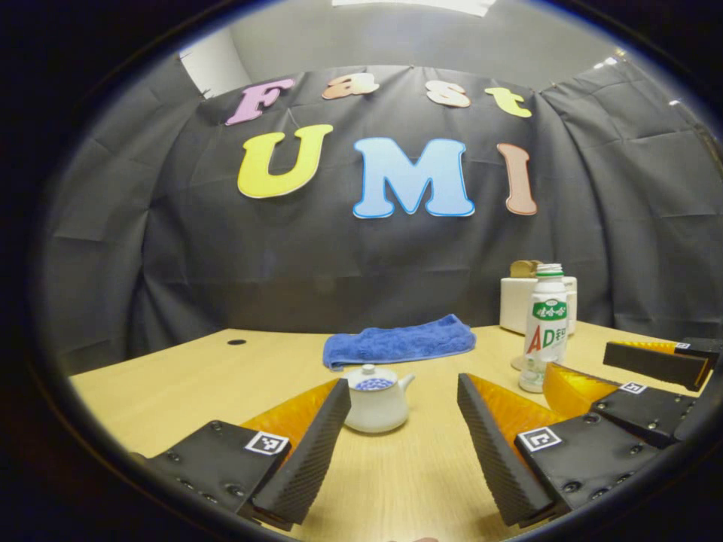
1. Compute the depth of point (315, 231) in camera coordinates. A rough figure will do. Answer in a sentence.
The depth is 64 centimetres.
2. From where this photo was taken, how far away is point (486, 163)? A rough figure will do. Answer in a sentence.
It's about 59 centimetres away.
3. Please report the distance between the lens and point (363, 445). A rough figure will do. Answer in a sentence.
I'd say 19 centimetres.
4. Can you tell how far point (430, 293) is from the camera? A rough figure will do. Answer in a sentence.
Point (430, 293) sits about 61 centimetres away.
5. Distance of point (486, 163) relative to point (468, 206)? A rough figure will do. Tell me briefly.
Estimated: 19 centimetres.
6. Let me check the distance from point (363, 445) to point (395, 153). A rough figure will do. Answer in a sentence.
That's roughly 74 centimetres.
